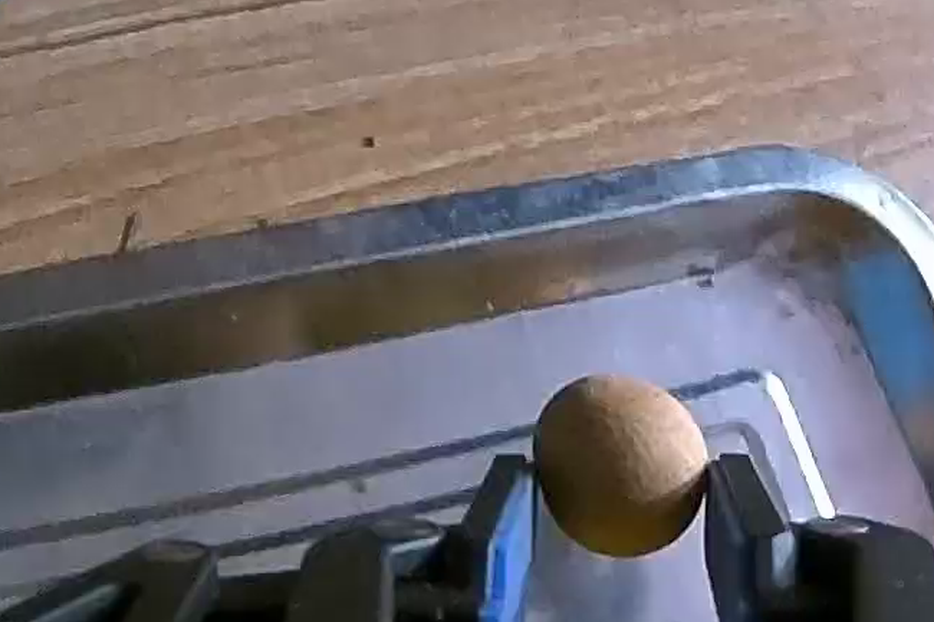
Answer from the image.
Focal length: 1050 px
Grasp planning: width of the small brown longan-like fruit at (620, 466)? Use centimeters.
2.2 centimeters
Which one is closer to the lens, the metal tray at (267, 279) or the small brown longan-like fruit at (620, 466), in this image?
the small brown longan-like fruit
